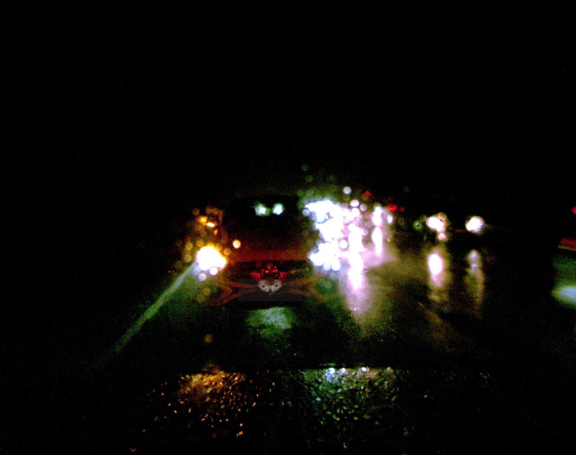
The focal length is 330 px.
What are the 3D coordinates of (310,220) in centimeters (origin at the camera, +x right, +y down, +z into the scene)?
(36, -11, 539)

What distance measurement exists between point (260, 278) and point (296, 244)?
86cm

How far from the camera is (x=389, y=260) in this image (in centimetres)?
764

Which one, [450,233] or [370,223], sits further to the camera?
[370,223]

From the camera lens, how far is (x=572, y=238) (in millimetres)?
2846

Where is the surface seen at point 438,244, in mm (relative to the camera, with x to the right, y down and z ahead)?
(5262, 578, 11406)

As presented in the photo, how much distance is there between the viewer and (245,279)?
3.80 metres

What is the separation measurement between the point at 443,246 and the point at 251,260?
916 cm

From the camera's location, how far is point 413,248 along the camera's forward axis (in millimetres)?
10757

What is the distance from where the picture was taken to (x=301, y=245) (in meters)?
4.50

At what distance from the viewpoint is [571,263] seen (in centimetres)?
281

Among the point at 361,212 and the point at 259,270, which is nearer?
the point at 259,270

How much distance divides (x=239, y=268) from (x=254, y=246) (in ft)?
2.09

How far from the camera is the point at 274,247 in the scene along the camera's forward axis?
4298mm

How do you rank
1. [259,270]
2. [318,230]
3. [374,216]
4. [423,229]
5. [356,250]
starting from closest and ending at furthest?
[259,270] → [318,230] → [356,250] → [423,229] → [374,216]

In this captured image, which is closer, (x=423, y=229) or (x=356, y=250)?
(x=356, y=250)

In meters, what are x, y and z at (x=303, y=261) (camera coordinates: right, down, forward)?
(0.19, 0.41, 4.04)

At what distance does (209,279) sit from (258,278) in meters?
0.69

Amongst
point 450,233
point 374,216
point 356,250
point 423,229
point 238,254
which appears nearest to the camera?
point 238,254

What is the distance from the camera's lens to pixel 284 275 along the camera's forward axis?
150 inches

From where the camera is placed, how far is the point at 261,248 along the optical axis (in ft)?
14.2

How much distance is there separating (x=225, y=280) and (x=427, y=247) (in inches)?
357

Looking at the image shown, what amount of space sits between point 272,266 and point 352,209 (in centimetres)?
1802
